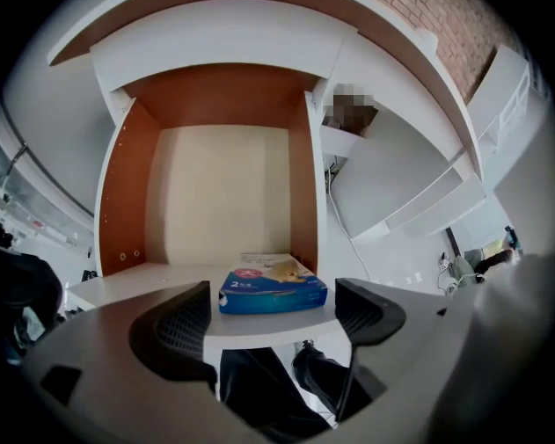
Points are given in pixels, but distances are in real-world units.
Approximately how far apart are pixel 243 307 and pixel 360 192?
0.880 metres

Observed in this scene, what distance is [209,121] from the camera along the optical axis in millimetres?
200

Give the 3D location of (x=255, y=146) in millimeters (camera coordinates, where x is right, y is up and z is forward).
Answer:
(-40, 140, 222)

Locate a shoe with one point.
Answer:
(314, 369)

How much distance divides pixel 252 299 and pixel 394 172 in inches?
31.51

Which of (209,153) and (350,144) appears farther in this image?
(350,144)

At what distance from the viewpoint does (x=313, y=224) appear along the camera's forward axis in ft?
0.499

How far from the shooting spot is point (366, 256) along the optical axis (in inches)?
32.63

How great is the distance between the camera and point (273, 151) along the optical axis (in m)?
0.227

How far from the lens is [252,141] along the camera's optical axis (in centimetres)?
22.1

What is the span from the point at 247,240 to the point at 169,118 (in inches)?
11.16

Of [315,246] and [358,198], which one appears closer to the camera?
[315,246]

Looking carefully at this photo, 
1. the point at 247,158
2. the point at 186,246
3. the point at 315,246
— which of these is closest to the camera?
the point at 315,246

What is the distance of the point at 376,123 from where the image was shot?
512 mm

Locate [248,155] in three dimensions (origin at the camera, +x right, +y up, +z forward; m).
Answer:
(-0.052, 0.120, 0.219)

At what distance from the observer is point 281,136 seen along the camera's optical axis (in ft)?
0.762

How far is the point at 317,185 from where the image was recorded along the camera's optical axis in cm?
14.6

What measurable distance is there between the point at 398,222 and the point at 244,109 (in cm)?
124.4
